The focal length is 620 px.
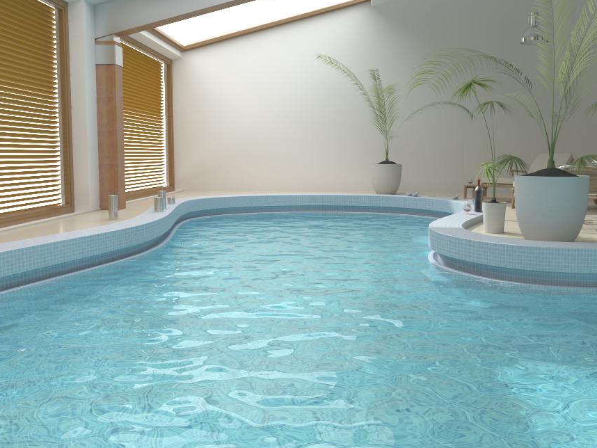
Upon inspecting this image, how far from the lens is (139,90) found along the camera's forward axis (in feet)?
41.5

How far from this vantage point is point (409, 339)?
3.68m

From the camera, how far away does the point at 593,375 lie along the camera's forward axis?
307 cm

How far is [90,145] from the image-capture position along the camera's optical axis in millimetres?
9129

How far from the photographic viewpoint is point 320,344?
3.61m

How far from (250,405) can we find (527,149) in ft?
41.0

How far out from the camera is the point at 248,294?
193 inches

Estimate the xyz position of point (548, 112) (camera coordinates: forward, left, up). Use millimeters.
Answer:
(13613, -5599, 2498)

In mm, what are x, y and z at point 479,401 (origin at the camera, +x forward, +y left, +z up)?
(2763, -811, -792)

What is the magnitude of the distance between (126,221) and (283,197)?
16.3 feet

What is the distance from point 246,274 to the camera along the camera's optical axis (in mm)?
5711

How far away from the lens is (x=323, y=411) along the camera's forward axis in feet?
8.75

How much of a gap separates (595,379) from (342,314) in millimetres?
1706

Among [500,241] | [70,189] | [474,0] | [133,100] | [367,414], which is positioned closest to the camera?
[367,414]

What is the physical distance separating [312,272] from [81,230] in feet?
7.89

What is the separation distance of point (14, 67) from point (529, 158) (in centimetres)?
1061

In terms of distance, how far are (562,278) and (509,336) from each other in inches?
67.5

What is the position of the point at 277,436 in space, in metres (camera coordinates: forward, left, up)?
(2.44, 0.08, -0.83)

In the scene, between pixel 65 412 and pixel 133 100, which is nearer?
pixel 65 412

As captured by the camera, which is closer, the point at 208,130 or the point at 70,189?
the point at 70,189

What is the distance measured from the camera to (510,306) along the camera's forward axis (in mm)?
4462

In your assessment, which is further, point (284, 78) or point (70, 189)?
point (284, 78)

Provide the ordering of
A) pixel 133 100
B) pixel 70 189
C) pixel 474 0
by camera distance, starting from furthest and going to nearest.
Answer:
pixel 474 0 > pixel 133 100 > pixel 70 189
